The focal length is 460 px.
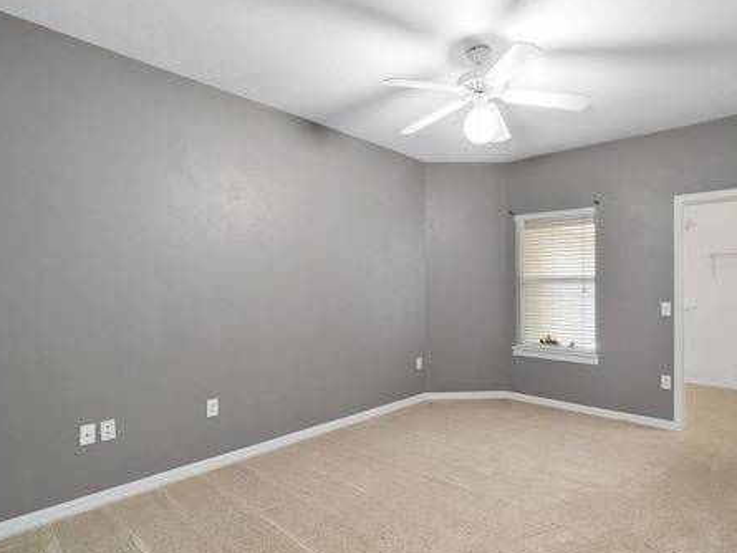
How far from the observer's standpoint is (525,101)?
2.57m

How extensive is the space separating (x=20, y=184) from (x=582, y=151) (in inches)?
170

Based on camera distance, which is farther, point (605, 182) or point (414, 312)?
point (414, 312)

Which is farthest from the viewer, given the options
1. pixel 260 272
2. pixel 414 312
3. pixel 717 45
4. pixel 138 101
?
pixel 414 312

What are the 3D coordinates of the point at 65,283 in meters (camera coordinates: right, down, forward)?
(-1.66, 0.04, 2.84)

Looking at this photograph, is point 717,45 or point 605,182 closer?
point 717,45

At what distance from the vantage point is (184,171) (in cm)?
332

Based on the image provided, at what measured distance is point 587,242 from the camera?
173 inches

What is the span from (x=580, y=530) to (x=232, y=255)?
283cm

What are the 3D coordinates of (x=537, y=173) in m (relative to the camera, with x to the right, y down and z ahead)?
(1.80, -1.09, 4.70)

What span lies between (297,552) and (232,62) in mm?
2793

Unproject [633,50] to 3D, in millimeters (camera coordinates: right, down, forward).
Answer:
(1544, -1318, 2517)

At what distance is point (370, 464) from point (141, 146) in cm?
257

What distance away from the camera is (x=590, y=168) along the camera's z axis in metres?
4.29

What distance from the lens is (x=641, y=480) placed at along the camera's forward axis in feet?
9.03

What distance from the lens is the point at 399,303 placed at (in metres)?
4.78

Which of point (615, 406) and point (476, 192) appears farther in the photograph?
point (476, 192)

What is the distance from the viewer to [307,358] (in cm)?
397

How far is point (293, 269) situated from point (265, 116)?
1197 millimetres

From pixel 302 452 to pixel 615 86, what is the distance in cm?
348

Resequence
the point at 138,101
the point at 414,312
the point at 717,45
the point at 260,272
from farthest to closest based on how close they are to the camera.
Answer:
1. the point at 414,312
2. the point at 260,272
3. the point at 138,101
4. the point at 717,45

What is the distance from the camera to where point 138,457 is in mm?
3063

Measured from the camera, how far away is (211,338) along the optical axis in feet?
11.2
